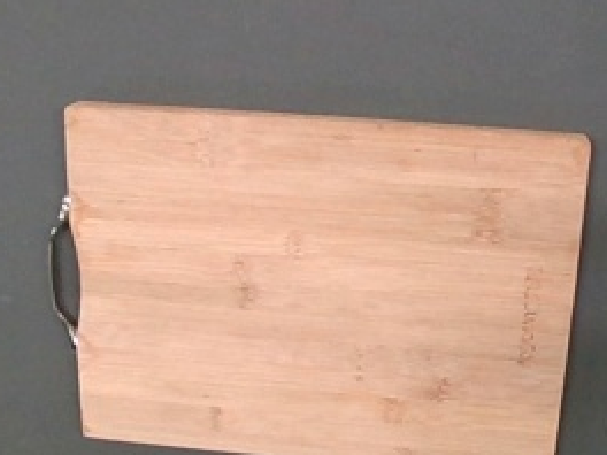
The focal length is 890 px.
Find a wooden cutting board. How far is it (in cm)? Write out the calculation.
Pixel: (311, 288)
Opposite edges: (82, 274), (570, 308)
Size in pixels = sqrt((570 - 82)^2 + (308 - 274)^2) = 489 px
Physical size: about 32.2 cm
Distance from the camera = focal length * physical size / size in pixels = 890 * 32.2 / 489 = 58.6 cm
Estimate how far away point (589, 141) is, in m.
0.541
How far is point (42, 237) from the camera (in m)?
0.602
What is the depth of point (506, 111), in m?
0.550
